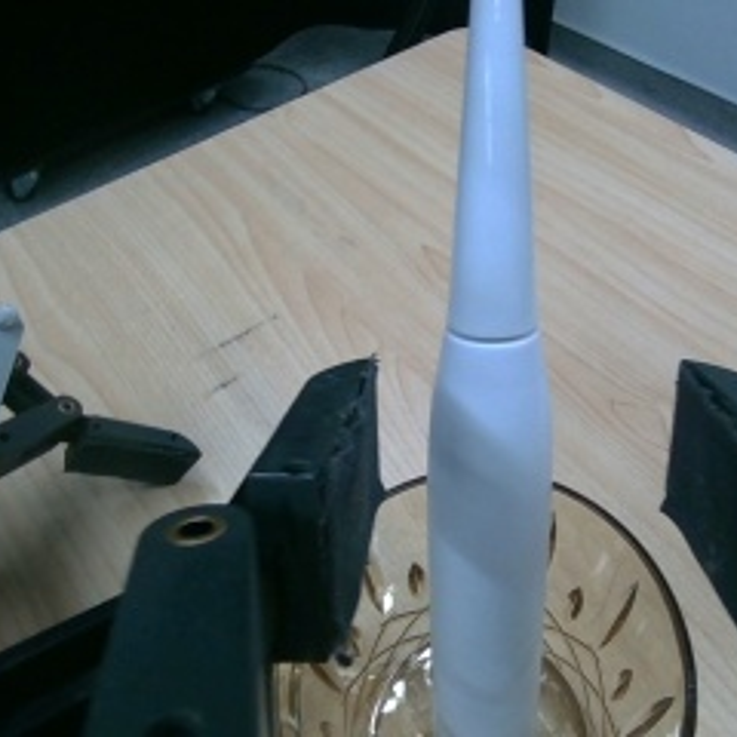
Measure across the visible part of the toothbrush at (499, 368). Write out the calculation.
Real span ≈ 1.5 cm
Edge pixels: (442, 367), (546, 370)
Span in pixels = √((546 − 442)² + (370 − 367)²) = 104 px
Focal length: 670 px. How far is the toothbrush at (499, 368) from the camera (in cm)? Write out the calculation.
Depth = focal length × real span / span in pixels = 670 × 1.5 / 104 = 9.7 cm
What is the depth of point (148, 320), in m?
0.30
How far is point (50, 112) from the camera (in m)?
1.21
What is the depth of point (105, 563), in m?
0.23
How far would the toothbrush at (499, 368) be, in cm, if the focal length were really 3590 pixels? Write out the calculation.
Depth = focal length × real span / span in pixels = 3590 × 1.5 / 104 = 51.8 cm
